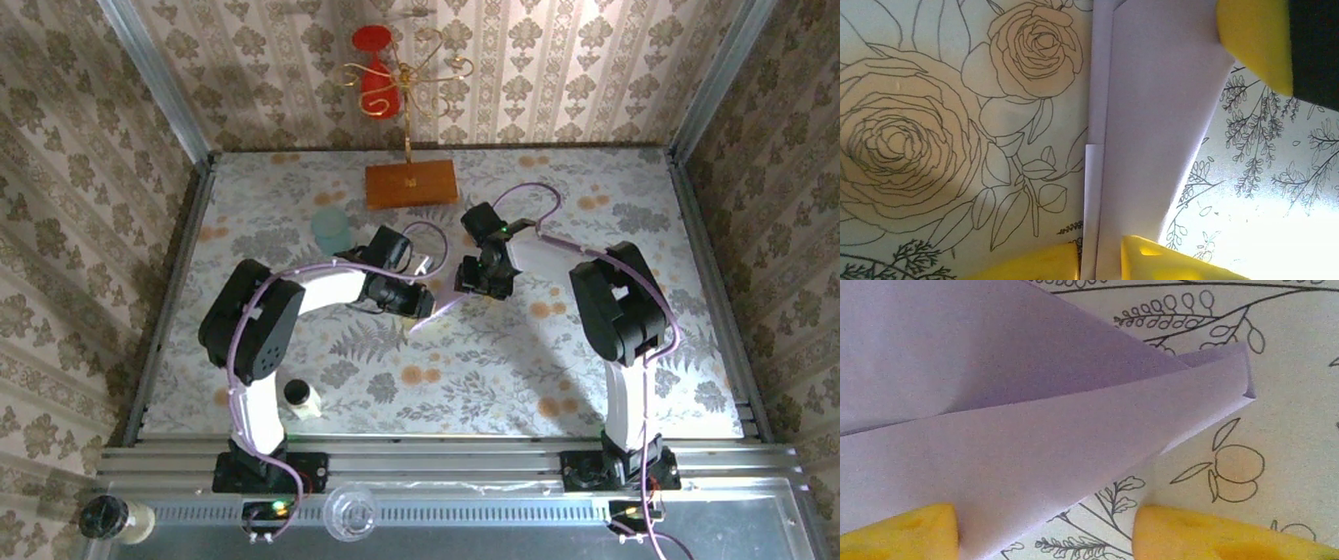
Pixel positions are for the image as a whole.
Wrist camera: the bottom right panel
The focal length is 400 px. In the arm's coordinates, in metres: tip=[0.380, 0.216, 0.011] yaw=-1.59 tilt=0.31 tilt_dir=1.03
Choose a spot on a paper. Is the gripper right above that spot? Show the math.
Paper: at (1004, 389)
Where the gripper would land: (1052, 521)
Error right in the picture ≈ -0.009 m
Error up in the picture ≈ 0.033 m
Picture right, in the arm's axes = (cos(yaw), sin(yaw)) = (cos(-1.59), sin(-1.59)) = (-0.019, -1.000)
Picture up, in the arm's axes = (-sin(yaw), cos(yaw)) = (1.000, -0.019)
Move = error right · picture right + error up · picture up = -0.009 · (-0.019, -1.000) + 0.033 · (1.000, -0.019) = (0.033, 0.008) m
Goal = tip + move = (0.380, 0.216) + (0.033, 0.008) = (0.413, 0.224) m
Distance to move = √(0.033² + 0.008²) = 0.034 m
Lined up (within 0.02 m)? 0.034 ≥ 0.02, so no
